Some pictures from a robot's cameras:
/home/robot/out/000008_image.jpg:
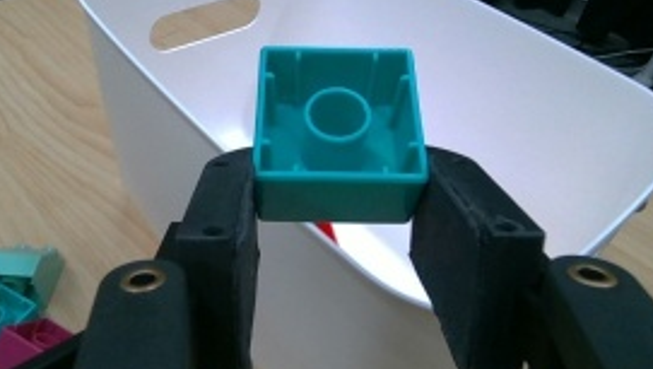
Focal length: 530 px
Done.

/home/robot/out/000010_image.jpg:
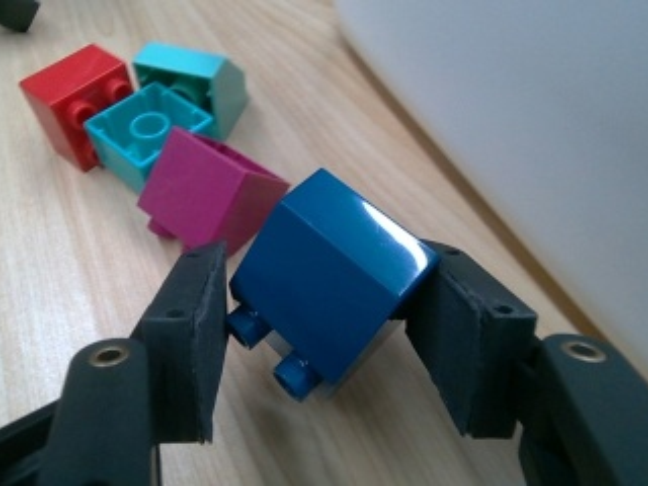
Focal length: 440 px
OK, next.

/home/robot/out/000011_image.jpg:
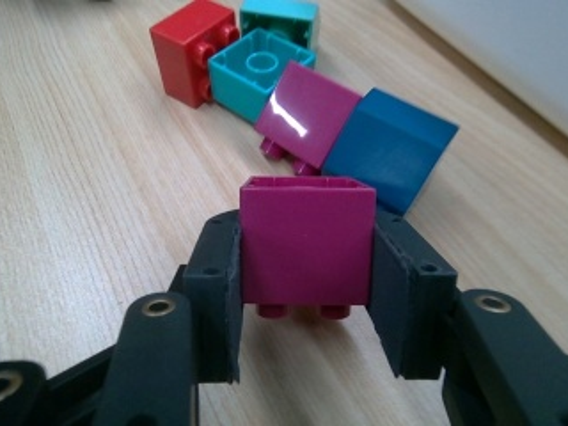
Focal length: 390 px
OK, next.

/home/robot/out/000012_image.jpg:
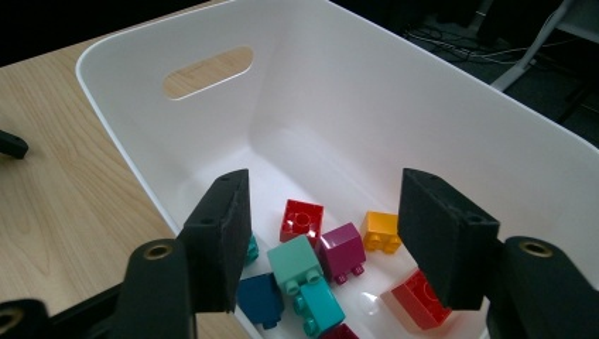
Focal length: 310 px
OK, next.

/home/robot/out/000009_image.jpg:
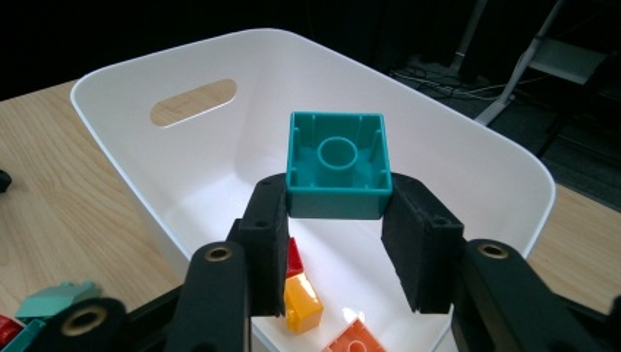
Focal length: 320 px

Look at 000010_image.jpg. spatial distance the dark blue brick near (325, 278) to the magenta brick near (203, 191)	2.2 in
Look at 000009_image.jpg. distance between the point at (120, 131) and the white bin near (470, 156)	9.8 in
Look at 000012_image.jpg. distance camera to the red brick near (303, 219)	9.8 in
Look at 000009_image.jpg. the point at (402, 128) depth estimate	9.5 in
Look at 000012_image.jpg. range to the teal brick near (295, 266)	8.1 in
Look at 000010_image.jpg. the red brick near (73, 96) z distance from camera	5.4 in
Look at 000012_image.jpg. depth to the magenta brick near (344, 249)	9.0 in
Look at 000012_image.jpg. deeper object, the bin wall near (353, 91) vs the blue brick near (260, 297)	the bin wall
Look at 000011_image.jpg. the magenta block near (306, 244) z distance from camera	3.4 in
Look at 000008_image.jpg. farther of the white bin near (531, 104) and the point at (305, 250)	the white bin near (531, 104)
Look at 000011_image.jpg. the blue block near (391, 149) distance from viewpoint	4.8 in
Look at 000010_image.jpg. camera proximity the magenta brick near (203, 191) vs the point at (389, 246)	the point at (389, 246)
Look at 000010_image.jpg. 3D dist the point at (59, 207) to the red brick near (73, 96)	1.5 in
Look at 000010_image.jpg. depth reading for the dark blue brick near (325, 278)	3.3 in
